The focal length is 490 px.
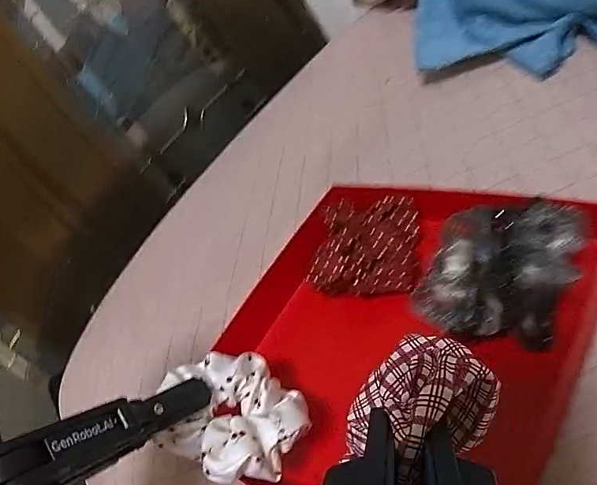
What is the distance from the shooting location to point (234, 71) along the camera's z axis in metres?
1.096

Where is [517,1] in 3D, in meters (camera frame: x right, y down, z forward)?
(0.229, -0.281, 0.457)

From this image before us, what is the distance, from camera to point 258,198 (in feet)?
1.817

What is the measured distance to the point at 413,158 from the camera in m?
0.437

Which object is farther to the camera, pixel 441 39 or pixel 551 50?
pixel 441 39

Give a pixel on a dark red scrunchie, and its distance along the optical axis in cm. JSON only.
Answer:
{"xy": [364, 248], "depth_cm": 33.5}

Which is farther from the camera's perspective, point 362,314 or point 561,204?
point 362,314

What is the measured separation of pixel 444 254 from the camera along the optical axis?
0.271 m

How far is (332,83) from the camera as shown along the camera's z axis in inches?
26.57

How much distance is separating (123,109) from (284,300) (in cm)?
76.7

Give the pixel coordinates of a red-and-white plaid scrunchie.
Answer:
(427, 391)

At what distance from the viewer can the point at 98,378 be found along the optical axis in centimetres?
51.6

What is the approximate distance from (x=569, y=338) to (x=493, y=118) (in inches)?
9.96

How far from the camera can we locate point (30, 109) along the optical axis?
0.838m

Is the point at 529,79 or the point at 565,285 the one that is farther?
the point at 529,79

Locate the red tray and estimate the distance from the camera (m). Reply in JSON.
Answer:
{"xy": [322, 320], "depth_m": 0.348}

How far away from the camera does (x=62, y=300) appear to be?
94.2 cm

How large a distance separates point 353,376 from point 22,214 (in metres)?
0.833

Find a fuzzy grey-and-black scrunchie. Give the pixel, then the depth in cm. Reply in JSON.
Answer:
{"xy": [503, 265], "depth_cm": 24.4}

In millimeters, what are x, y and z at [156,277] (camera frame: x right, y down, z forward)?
(-175, 40, 576)

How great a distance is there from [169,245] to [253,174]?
5.57 inches
